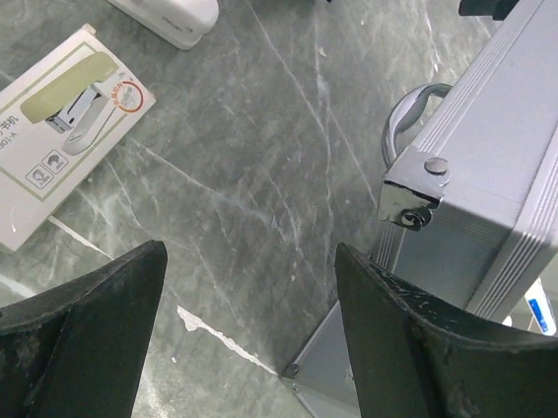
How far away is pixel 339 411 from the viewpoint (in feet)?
0.939

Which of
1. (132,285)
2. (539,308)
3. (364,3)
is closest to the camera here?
(132,285)

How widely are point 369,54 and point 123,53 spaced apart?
0.255 metres

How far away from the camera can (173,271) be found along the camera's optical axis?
25.4 cm

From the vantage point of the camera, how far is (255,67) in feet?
1.020

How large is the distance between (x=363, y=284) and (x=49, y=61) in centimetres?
18.6

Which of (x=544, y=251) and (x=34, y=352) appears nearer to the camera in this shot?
(x=34, y=352)

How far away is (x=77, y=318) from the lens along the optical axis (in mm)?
81

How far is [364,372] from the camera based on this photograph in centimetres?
11.3

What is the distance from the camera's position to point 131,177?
0.799 ft

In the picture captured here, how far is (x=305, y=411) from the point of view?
30.9cm

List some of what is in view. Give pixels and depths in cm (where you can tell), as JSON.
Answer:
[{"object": "stapler box", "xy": [44, 130], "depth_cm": 18.4}, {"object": "case handle", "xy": [409, 115]}]

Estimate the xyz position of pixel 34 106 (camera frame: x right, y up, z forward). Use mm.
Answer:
(-119, 50, 182)

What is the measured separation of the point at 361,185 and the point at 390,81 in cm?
13.1

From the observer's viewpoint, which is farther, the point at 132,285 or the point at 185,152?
the point at 185,152

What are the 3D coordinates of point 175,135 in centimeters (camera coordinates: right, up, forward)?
(-7.1, 5.1, 26.5)

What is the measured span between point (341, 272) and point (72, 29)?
218 mm

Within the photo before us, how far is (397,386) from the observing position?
8.8 cm
